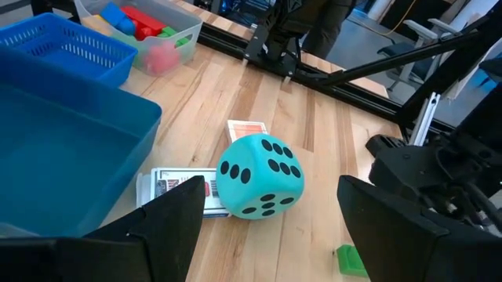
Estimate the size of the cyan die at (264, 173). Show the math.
Actual span ≈ 10.7 cm
Endpoints: (216, 185), (300, 166)
Apparent span = sqrt((300 - 216)^2 + (185 - 166)^2) = 86 px
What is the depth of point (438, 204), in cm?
20.7
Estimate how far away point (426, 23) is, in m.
3.60
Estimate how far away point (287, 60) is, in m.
0.60
